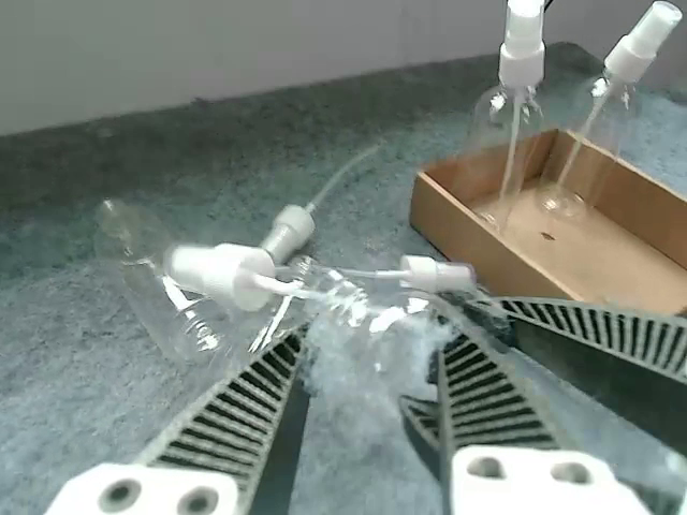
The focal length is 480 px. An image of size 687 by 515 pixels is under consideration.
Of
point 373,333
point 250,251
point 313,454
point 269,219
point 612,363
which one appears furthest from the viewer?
point 269,219

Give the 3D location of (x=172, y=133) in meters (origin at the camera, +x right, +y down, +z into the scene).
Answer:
(-0.143, -0.103, 0.404)

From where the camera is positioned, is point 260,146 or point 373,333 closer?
point 373,333

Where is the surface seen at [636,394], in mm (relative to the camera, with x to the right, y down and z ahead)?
(71, 33, 119)

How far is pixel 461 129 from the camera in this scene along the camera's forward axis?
18.27 inches

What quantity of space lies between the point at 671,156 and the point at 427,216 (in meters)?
0.302

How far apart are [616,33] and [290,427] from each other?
832 millimetres

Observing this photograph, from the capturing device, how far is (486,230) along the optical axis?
285 mm

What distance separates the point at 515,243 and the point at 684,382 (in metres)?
0.243

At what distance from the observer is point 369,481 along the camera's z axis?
0.703 feet

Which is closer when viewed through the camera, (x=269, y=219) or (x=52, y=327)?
(x=52, y=327)

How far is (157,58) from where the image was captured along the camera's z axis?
0.399 metres

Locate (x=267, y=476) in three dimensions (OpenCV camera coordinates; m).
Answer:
(-0.013, 0.038, 0.084)

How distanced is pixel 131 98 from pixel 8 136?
0.319ft

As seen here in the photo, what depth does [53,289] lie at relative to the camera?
0.274 m

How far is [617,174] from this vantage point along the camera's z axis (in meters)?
0.363

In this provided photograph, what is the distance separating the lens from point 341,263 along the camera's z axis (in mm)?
313

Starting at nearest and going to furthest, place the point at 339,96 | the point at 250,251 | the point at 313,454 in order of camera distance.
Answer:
the point at 250,251, the point at 313,454, the point at 339,96

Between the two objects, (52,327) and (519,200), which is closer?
(52,327)

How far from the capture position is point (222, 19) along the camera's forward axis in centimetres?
40.8

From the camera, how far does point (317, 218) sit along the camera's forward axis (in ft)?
1.129

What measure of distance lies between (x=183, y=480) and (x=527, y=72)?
0.861 feet

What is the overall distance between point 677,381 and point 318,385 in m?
0.081
